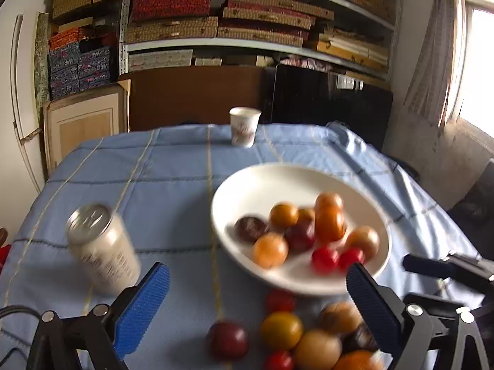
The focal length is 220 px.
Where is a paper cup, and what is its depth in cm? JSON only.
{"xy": [243, 117], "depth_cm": 46.1}
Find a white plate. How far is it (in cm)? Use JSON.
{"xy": [251, 190], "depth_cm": 34.3}
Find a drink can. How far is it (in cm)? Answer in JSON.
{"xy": [98, 238], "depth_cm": 14.9}
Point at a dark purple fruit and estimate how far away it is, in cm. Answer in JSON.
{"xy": [228, 340], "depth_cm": 15.1}
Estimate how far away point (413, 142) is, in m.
1.286
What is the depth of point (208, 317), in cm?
19.5
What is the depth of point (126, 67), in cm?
91.2
